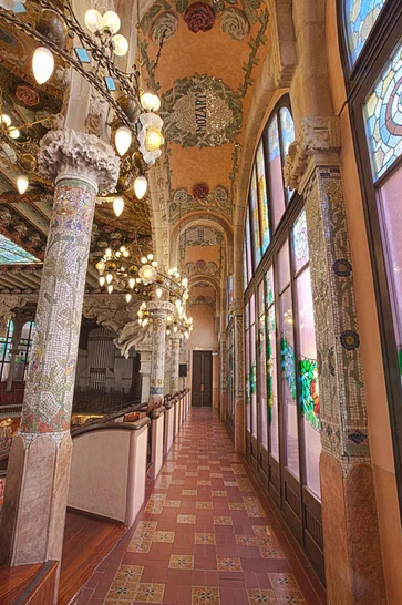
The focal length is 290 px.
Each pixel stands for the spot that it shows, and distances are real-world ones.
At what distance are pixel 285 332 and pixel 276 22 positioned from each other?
3.50m

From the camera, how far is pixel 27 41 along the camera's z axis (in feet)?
13.7

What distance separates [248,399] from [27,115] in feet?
25.1

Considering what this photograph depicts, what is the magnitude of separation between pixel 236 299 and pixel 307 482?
518 centimetres

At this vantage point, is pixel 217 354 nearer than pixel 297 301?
No

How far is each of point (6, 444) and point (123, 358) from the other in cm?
1000

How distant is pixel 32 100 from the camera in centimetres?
523

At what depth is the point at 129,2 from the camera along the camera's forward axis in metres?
3.39

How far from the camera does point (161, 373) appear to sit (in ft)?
25.4

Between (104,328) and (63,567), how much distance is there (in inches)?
645

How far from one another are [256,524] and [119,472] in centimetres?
170

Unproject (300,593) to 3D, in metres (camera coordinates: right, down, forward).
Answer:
(0.77, 2.26, 2.32)

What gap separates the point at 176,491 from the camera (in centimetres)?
440

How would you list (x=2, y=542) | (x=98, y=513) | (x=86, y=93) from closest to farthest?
(x=2, y=542) → (x=86, y=93) → (x=98, y=513)

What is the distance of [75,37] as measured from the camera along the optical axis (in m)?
2.82

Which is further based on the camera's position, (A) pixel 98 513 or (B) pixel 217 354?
(B) pixel 217 354

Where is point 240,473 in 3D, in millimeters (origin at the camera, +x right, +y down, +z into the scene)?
(721, 3122, 5403)

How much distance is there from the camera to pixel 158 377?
25.2 ft

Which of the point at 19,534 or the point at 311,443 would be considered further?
the point at 311,443

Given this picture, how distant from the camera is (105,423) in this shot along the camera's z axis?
11.7 feet

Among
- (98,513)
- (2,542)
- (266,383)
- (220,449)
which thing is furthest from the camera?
(220,449)

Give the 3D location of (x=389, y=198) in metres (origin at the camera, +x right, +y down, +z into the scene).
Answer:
(1.16, -0.64, 1.84)

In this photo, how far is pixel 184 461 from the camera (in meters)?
6.04
